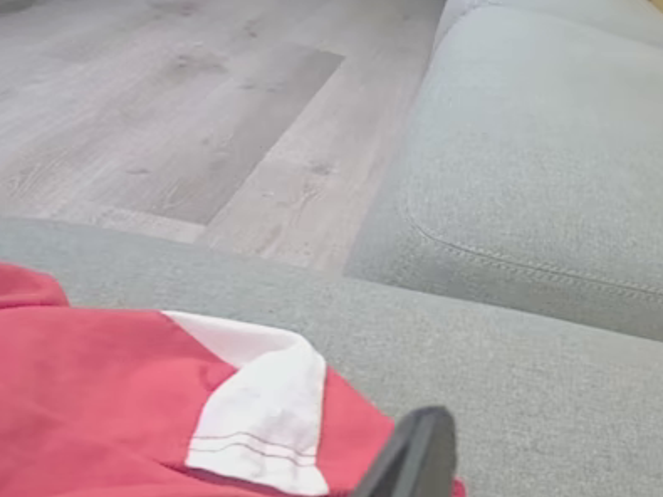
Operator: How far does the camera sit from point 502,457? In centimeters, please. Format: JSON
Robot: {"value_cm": 31.6}
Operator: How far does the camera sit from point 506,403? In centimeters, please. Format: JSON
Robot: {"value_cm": 35.4}
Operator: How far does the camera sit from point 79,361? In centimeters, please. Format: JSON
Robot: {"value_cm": 31.0}
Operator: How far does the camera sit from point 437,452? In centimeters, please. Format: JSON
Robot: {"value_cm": 9.8}
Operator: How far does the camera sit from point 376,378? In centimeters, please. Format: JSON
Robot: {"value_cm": 36.5}
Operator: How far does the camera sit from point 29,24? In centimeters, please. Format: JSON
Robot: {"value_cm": 214.7}
